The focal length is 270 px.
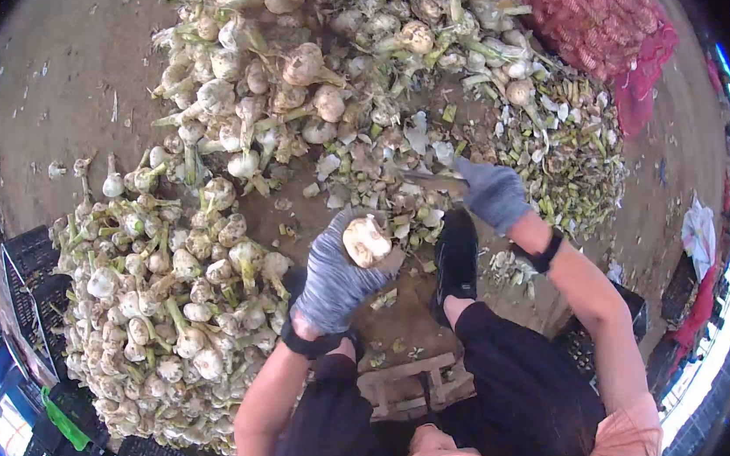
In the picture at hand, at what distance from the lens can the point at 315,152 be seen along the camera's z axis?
454 mm

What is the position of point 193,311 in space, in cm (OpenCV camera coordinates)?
(-30.2, 14.6, 38.6)

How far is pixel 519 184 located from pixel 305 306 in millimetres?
329

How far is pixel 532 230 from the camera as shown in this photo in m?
0.318

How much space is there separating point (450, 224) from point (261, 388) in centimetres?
41.9

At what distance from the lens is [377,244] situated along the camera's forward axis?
0.257 m

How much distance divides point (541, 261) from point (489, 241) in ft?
0.774

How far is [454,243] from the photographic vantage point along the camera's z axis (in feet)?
1.626

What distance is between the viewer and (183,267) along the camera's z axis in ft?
1.305

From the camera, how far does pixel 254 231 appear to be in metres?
0.485

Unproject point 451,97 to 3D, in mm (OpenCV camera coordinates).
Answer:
(169, -253, 460)

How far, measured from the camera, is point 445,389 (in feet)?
1.898

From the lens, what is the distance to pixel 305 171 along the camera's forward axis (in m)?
0.466

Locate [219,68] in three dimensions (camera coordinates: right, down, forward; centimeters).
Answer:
(-21.5, -24.5, 30.9)

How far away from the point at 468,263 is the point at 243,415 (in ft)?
1.498

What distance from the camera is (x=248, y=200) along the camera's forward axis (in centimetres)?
47.3
